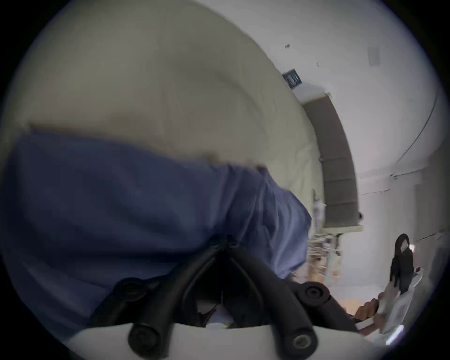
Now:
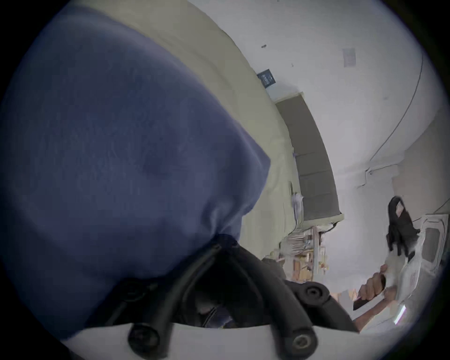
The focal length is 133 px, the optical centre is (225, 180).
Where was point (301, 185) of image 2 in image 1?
[325, 192]
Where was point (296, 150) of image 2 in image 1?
[322, 154]
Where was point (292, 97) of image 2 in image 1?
[319, 98]
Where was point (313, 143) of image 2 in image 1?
[339, 148]
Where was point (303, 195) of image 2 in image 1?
[326, 202]
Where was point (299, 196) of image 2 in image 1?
[321, 203]
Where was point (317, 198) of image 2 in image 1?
[339, 207]
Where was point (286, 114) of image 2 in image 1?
[312, 116]
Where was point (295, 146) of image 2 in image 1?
[321, 150]
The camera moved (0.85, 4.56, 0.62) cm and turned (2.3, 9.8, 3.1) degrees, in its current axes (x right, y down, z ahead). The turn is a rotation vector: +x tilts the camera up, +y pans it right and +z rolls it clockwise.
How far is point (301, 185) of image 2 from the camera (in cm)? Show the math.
In image 1: (325, 192)
Lens distortion: too large to triangulate
Depth by eye ~ 87.0 cm
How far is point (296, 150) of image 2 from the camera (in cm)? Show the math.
In image 1: (322, 154)
Lens distortion: too large to triangulate
Depth by eye ~ 92.2 cm
